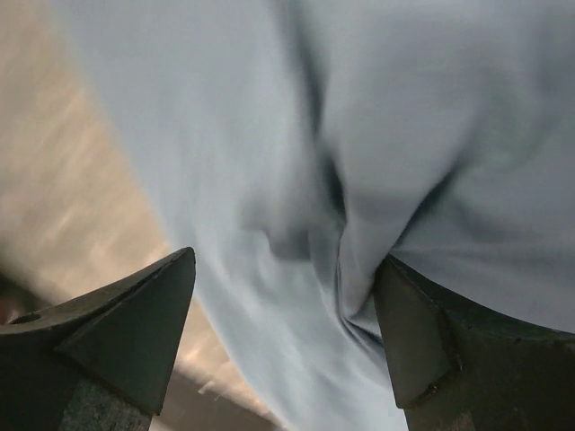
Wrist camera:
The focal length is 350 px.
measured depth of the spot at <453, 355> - 72 millimeters
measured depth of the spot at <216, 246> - 194 millimeters
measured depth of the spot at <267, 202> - 161 millimeters
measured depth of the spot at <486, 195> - 118 millimeters
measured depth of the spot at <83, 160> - 214 millimeters
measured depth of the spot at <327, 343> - 181 millimeters
